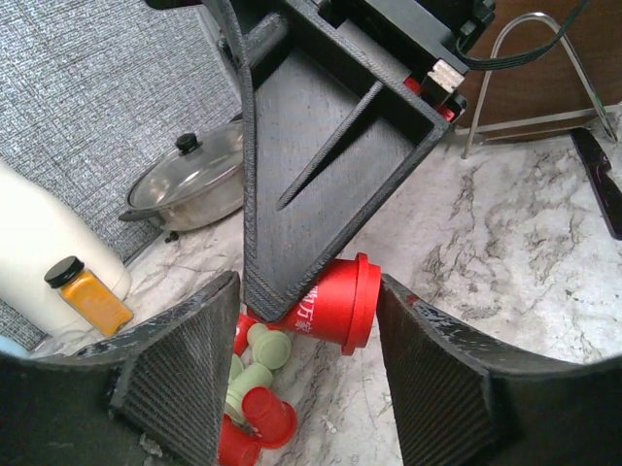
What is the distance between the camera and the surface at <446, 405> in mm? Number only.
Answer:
72
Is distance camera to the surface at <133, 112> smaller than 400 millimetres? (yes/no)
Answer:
no
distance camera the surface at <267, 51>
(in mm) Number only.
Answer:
118
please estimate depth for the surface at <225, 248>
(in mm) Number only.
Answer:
546
